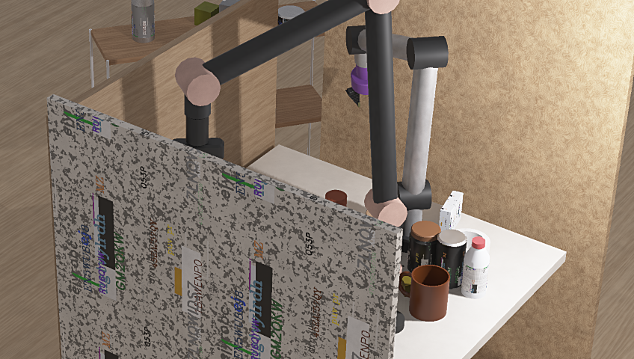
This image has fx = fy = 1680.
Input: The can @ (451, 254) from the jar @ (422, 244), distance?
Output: 0.08m
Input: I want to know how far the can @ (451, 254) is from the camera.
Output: 3.67m
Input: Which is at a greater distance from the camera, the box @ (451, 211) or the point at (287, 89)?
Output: the point at (287, 89)
